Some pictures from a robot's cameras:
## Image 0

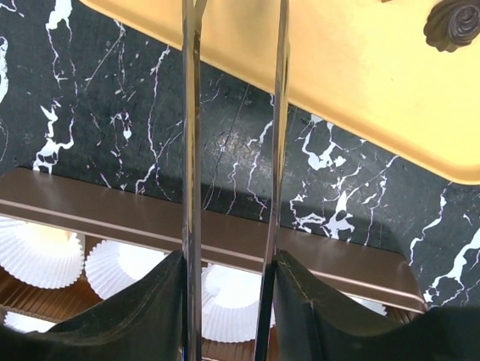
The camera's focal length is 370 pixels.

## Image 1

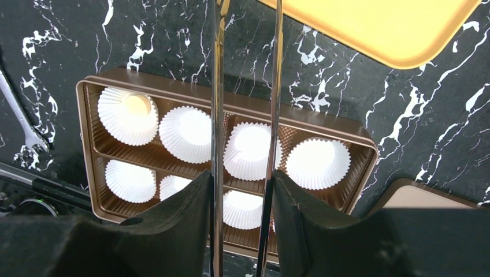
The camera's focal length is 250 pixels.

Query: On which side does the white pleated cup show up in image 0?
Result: left
